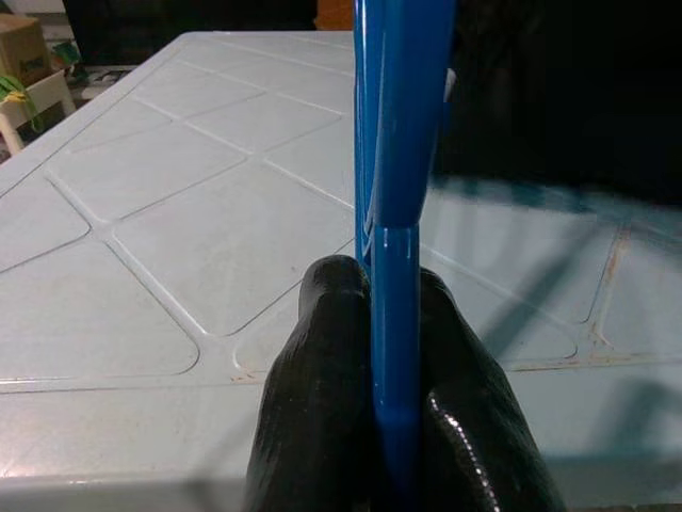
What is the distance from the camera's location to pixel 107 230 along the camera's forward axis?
221 millimetres

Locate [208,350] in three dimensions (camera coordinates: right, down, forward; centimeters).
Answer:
(-4.9, 3.5, 15.8)

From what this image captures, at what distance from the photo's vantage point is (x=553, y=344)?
0.546 feet

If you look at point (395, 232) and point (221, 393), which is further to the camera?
point (221, 393)

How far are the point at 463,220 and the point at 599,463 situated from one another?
137 millimetres

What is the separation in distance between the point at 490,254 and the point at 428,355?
163 mm

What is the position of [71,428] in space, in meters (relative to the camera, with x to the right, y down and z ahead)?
(-0.083, 0.053, 0.130)

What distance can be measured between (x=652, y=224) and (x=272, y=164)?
0.235 m

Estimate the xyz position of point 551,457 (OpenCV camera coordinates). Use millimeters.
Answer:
(64, 62, 131)

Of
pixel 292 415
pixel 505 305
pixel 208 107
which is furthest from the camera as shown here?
pixel 208 107

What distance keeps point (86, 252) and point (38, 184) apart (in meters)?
0.095

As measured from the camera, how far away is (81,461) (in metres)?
0.122

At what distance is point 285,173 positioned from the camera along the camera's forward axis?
282 mm

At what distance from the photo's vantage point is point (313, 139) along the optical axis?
33.3 centimetres

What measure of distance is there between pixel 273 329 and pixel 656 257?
0.642 feet

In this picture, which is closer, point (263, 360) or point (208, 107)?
point (263, 360)

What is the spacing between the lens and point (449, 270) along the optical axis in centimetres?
20.2

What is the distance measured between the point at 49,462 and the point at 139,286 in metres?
0.079

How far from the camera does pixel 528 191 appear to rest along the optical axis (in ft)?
0.876

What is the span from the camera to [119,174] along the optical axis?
0.904 ft

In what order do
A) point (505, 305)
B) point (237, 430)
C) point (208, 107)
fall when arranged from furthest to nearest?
point (208, 107) > point (505, 305) > point (237, 430)

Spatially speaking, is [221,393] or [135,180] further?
[135,180]

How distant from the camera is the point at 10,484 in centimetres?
11.6
